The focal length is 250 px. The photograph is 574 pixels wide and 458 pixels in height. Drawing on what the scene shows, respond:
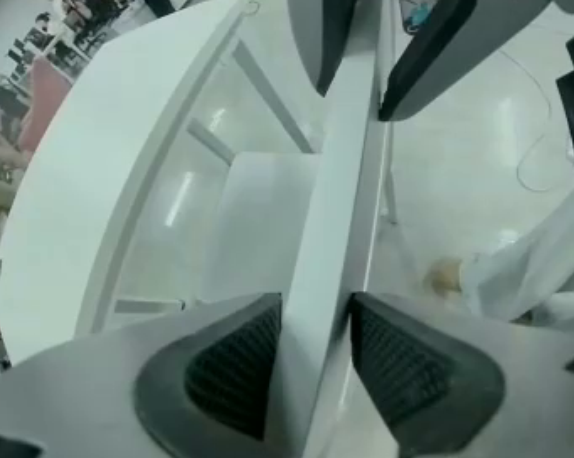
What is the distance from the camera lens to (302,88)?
119.2 centimetres

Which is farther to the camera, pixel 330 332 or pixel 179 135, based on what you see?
pixel 179 135

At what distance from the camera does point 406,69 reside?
9.0 cm

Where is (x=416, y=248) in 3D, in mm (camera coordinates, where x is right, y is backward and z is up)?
(448, -835, -82)

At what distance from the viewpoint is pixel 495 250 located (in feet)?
2.349

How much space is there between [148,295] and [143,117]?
3.918 ft

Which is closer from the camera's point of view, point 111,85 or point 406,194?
point 111,85

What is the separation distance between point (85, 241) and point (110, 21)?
224.75 inches

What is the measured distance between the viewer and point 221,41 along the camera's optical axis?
35.3 cm

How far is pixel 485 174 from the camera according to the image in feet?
2.507

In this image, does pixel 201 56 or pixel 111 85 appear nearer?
pixel 201 56

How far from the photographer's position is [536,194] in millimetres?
670

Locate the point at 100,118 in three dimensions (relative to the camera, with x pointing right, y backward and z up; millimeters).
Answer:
(-375, -413, 195)

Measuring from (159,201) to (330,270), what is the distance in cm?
153.1

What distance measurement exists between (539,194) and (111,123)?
1.257 meters

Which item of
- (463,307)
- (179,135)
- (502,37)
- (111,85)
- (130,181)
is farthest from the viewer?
(463,307)

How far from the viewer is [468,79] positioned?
0.834 metres

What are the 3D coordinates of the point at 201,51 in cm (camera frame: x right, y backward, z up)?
(-14.2, -32.4, 26.8)

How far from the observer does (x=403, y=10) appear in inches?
35.41

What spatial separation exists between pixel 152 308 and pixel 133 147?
0.886 meters

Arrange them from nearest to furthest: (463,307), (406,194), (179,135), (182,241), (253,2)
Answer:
(179,135) < (463,307) < (406,194) < (182,241) < (253,2)

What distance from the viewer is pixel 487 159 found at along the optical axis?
76.8cm

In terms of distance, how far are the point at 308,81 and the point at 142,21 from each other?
2.313 meters
